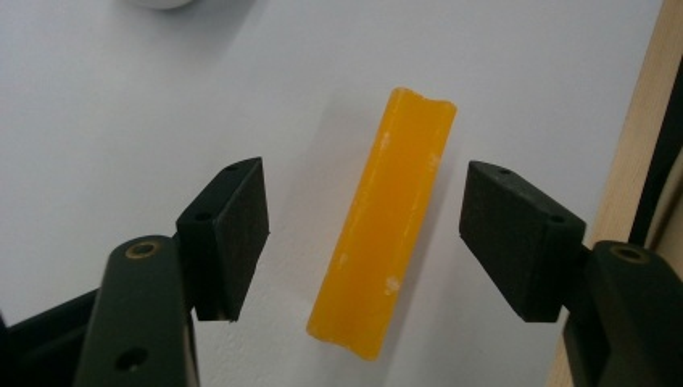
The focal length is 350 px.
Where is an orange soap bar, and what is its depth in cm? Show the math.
Location: (371, 258)
Edge pixels: (341, 344), (423, 99)
Size in the image = sqrt((423 - 341)^2 + (344 - 99)^2) = 258 px
Physical size ≈ 10.0 cm
Depth = focal length * physical size / size in the image = 350 * 10.0 / 258 = 13.6 cm
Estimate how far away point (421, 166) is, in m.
0.14
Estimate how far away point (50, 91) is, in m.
0.22
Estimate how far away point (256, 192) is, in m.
0.10
